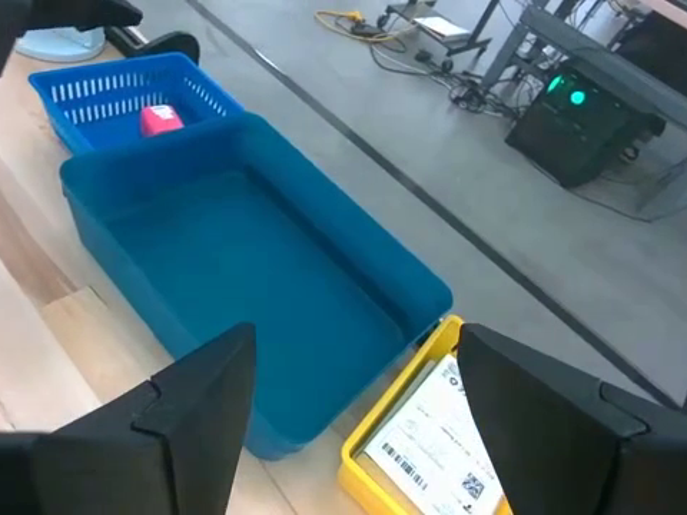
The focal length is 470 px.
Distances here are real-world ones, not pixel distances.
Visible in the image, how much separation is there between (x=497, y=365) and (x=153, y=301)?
0.243 metres

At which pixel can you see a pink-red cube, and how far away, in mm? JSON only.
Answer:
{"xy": [158, 120], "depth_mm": 418}

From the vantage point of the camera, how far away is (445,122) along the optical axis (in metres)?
2.621

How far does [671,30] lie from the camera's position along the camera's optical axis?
273.9 cm

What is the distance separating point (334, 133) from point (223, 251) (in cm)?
186.5

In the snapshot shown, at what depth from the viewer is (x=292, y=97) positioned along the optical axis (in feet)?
7.402

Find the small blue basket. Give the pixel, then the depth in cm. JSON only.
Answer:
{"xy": [120, 97], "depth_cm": 43.6}

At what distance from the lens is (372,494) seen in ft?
0.894

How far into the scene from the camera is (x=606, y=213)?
2551 mm

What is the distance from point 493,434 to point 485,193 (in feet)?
7.560

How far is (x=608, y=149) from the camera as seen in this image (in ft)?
8.033

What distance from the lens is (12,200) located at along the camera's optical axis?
353mm

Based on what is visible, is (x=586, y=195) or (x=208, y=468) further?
(x=586, y=195)

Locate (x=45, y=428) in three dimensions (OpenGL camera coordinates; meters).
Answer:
(-0.179, -0.102, -0.265)

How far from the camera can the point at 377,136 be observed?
229.0 centimetres

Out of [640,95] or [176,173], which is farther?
[640,95]

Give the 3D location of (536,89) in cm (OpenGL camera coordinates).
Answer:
(112.3, 98.6, -278.7)

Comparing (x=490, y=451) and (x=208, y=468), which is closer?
(x=208, y=468)

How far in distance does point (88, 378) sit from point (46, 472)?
30.0 cm
